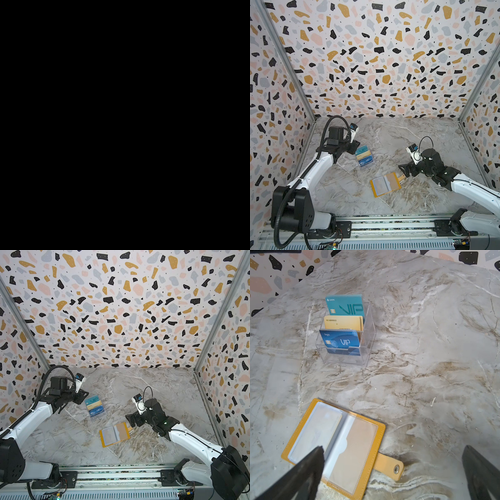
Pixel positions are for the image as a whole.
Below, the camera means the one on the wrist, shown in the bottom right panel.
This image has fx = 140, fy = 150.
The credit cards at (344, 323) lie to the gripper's left.
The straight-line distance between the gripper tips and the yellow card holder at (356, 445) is 157 millimetres.
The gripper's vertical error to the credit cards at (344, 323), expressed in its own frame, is 42 millimetres up.
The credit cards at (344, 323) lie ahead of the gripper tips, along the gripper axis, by 249 millimetres.
